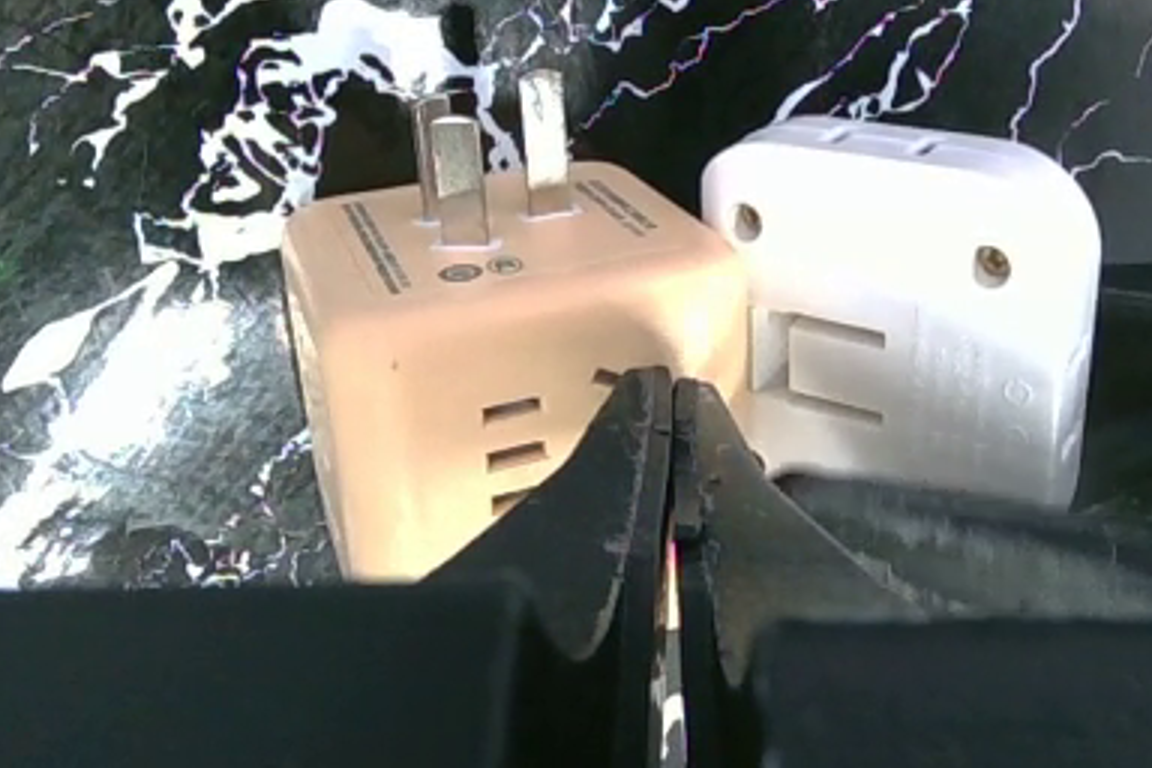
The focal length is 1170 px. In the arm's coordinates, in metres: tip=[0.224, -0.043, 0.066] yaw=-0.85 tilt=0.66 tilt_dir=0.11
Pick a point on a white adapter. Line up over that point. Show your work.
White adapter: at (910, 298)
Spot straight below the gripper: (529, 262)
Gap right in the picture ≈ 0.036 m
Gap up in the picture ≈ 0.011 m (as if seen from straight overhead; perspective puts the point's pixel below the landing spot)
Picture right, in the arm's axes = (cos(yaw), sin(yaw)) = (cos(-0.85), sin(-0.85)) = (0.660, -0.751)
Picture up, in the arm's axes = (-sin(yaw), cos(yaw)) = (0.751, 0.660)
Move = gap right × picture right + gap up × picture up = 0.036 × (0.660, -0.751) + 0.011 × (0.751, 0.660) = (0.032, -0.020) m
Goal = tip + move = (0.224, -0.043) + (0.032, -0.020) = (0.256, -0.063) m
Distance to move = √(0.032² + (-0.020)²) = 0.038 m
Lined up to begin with (within 0.02 m)? 0.038 ≥ 0.02, so no
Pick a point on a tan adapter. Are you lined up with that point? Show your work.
Tan adapter: at (490, 346)
Spot straight below the gripper: (529, 262)
Gap right in the picture ≈ -0.020 m
Gap up in the picture ≈ 0.010 m (as if seen from straight overhead; perspective puts the point's pixel below the landing spot)
Picture right, in the arm's axes = (cos(yaw), sin(yaw)) = (cos(-0.85), sin(-0.85)) = (0.660, -0.751)
Picture up, in the arm's axes = (-sin(yaw), cos(yaw)) = (0.751, 0.660)
Move = gap right × picture right + gap up × picture up = -0.020 × (0.660, -0.751) + 0.010 × (0.751, 0.660) = (-0.006, 0.022) m
Goal = tip + move = (0.224, -0.043) + (-0.006, 0.022) = (0.218, -0.021) m
Distance to move = √((-0.006)² + 0.022²) = 0.023 m
Lined up (within 0.02 m)? 0.023 ≥ 0.02, so no
